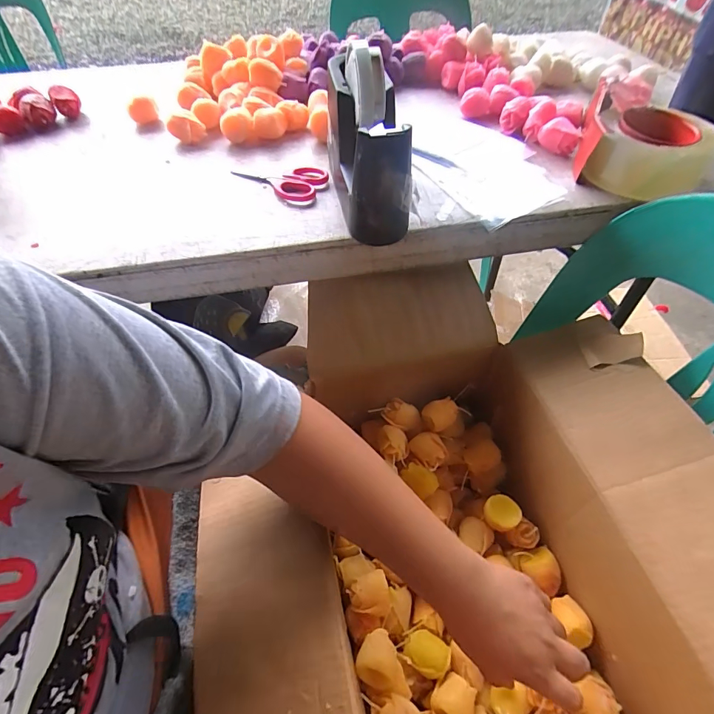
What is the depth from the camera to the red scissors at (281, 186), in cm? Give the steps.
Opposite edges: (231, 174), (327, 183)
True size across the line of sight ≈ 10.8 cm
Size in the image = √((327 - 231)² + (183 - 174)²) = 96 px
Focal length ≈ 410 px
Depth = focal length · true size / size in the image = 410 · 10.8 / 96 = 46.1 cm
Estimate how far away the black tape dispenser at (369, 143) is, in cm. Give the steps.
Opposite edges: (365, 40), (364, 244)
True size across the line of sight ≈ 19.9 cm
Size in the image = √((365 - 364)² + (244 - 40)²) = 204 px
Depth = focal length · true size / size in the image = 410 · 19.9 / 204 = 40.0 cm
